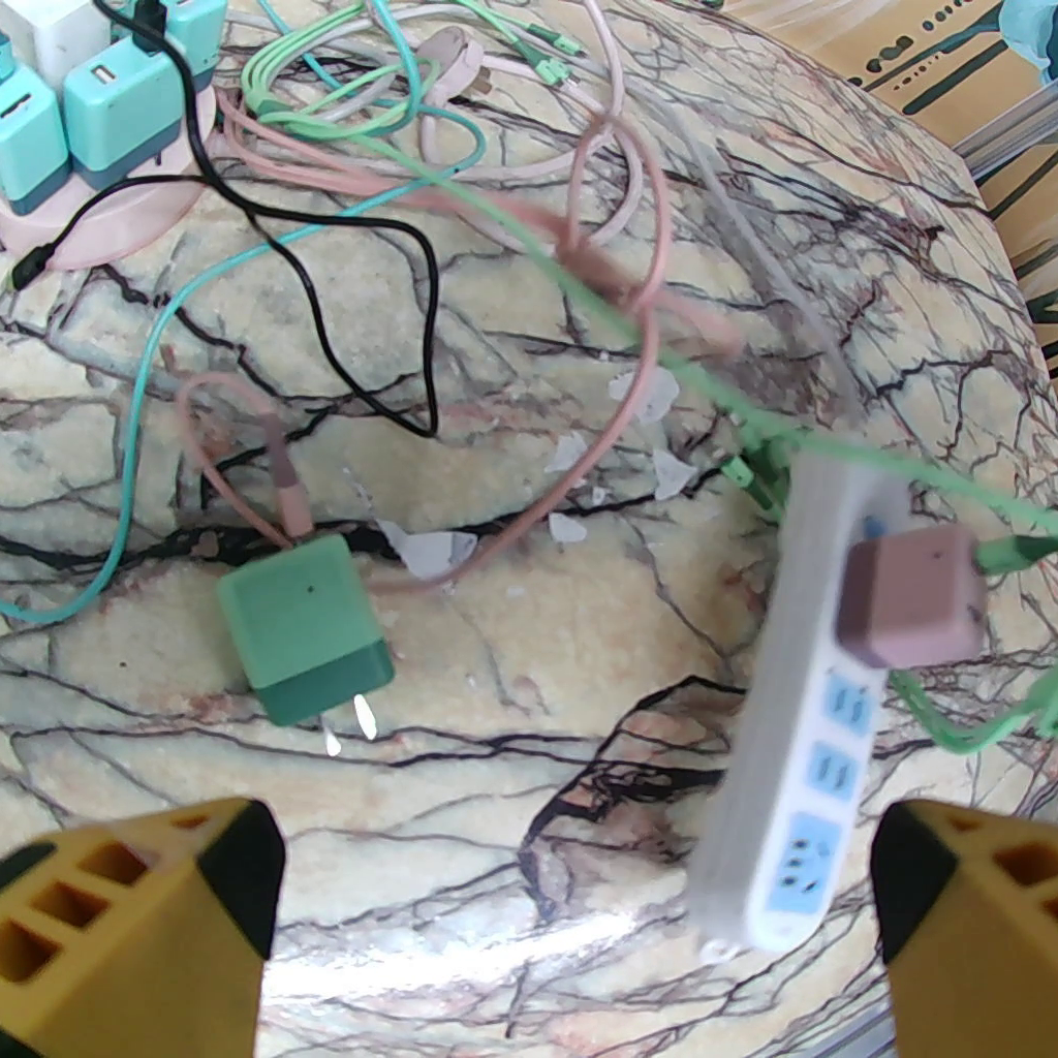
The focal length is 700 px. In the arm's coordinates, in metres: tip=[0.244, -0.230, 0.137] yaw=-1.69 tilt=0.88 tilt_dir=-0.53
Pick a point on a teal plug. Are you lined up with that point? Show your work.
Teal plug: pixel (303, 626)
Where the gripper would land if lowered straight down: (368, 766)
Offset right in the picture ≈ -0.026 m
Offset up in the picture ≈ 0.039 m
Picture right, in the arm's axes = (cos(yaw), sin(yaw)) = (cos(-1.69), sin(-1.69)) = (-0.119, -0.993)
Picture up, in the arm's axes = (-sin(yaw), cos(yaw)) = (0.993, -0.119)
Move = offset right * picture right + offset up * picture up = -0.026 * (-0.119, -0.993) + 0.039 * (0.993, -0.119) = (0.042, 0.021) m
New position = tip + move = (0.244, -0.230) + (0.042, 0.021) = (0.286, -0.209) m
Distance to move = sqrt(0.042^2 + 0.021^2) = 0.047 m
Lined up (within 0.02 m)? 0.047 >= 0.02, so no
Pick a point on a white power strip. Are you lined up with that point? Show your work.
White power strip: pixel (794, 714)
Where the gripper would land if lowered straight down: (368, 766)
Offset right in the picture ≈ 0.112 m
Offset up in the picture ≈ 0.015 m
Picture right, in the arm's axes = (cos(yaw), sin(yaw)) = (cos(-1.69), sin(-1.69)) = (-0.119, -0.993)
Picture up, in the arm's axes = (-sin(yaw), cos(yaw)) = (0.993, -0.119)
Move = offset right * picture right + offset up * picture up = 0.112 * (-0.119, -0.993) + 0.015 * (0.993, -0.119) = (0.002, -0.113) m
New position = tip + move = (0.244, -0.230) + (0.002, -0.113) = (0.246, -0.343) m
Distance to move = sqrt(0.002^2 + (-0.113)^2) = 0.113 m
Lined up (within 0.02 m)? 0.113 >= 0.02, so no
